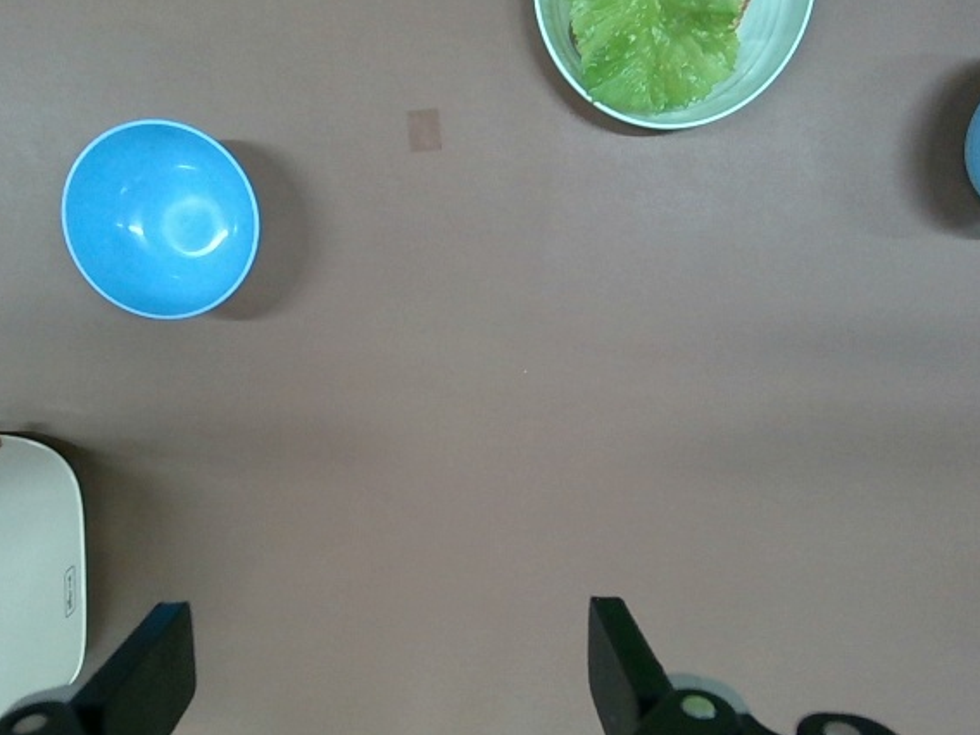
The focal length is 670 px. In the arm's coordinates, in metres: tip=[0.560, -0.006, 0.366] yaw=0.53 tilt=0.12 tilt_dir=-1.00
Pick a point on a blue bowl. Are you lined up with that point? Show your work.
Blue bowl: at (161, 209)
Spot straight below the gripper: (420, 337)
Gap right in the picture ≈ -0.194 m
Gap up in the picture ≈ 0.103 m
Picture right, in the arm's axes = (cos(yaw), sin(yaw)) = (cos(0.53), sin(0.53)) = (0.863, 0.506)
Picture up, in the arm's axes = (-sin(yaw), cos(yaw)) = (-0.506, 0.863)
Move = gap right × picture right + gap up × picture up = -0.194 × (0.863, 0.506) + 0.103 × (-0.506, 0.863) = (-0.220, -0.009) m
Goal = tip + move = (0.560, -0.006) + (-0.220, -0.009) = (0.340, -0.015) m
Length of the move = √((-0.220)² + (-0.009)²) = 0.220 m
Lined up (within 0.02 m)? 0.220 ≥ 0.02, so no
